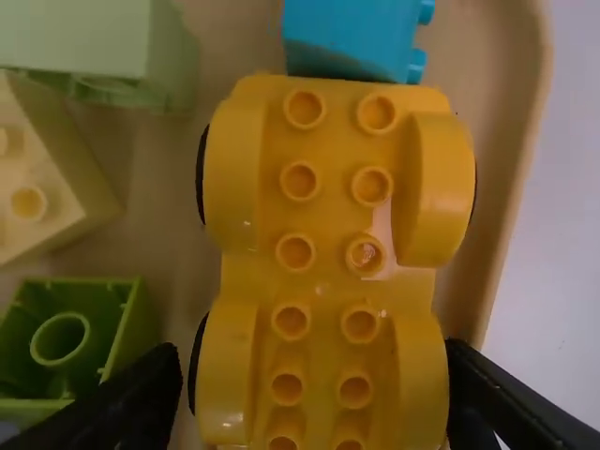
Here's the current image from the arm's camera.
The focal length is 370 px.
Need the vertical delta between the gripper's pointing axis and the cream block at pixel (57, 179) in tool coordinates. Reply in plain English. The up/down offset of the cream block at pixel (57, 179) from the tool axis, in the end effector's frame, is 4.6 centimeters up.
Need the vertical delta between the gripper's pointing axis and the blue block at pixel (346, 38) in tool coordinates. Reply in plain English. The up/down offset of the blue block at pixel (346, 38) from the tool axis, in the end effector's frame, is 7.5 centimeters up.
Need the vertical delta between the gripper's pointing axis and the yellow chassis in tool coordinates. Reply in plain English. The up/down offset of the yellow chassis from the tool axis, in the end effector's frame, is 3.5 centimeters up.
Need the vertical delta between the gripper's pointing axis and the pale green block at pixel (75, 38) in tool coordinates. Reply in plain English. The up/down offset of the pale green block at pixel (75, 38) from the tool axis, in the end effector's frame, is 7.5 centimeters up.
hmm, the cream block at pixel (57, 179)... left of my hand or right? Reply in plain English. To bring the tool in line with the cream block at pixel (57, 179), nudge it left.
